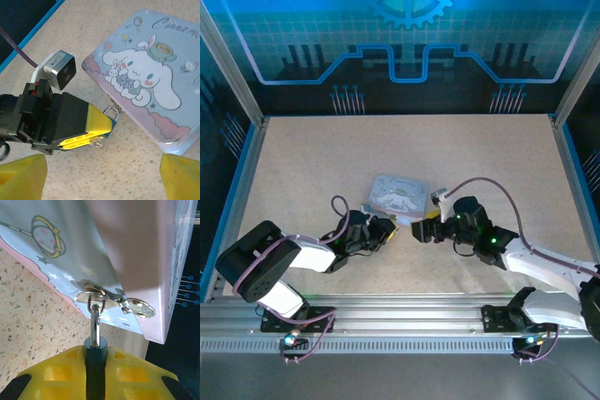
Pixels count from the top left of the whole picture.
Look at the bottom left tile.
Tell me the sideways distance I'd have to cover to line up with the padlock at column 140, row 308.
About 0.8 inches to the right, I think.

In the gripper frame, what's the up/down move from the current aim to the padlock at column 140, row 308?
Jog 1.2 inches up.

